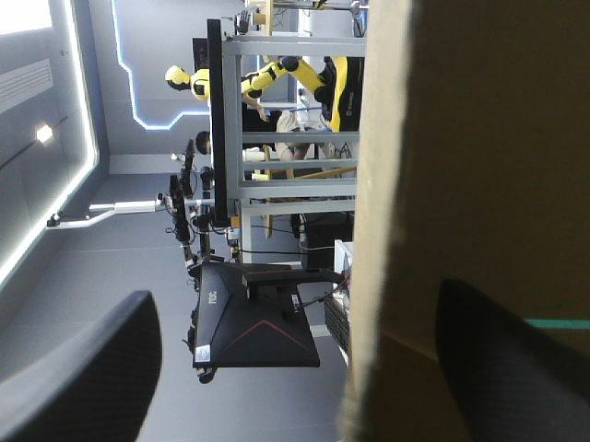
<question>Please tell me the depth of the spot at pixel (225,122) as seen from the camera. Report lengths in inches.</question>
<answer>71.1 in</answer>
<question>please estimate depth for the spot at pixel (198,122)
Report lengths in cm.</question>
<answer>519.5 cm</answer>
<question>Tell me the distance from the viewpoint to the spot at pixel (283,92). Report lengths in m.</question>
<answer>4.661 m</answer>
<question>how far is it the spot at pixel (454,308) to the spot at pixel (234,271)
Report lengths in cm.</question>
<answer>158.5 cm</answer>
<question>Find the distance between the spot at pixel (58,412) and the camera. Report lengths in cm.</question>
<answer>7.3 cm</answer>
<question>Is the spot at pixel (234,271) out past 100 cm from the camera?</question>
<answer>yes</answer>
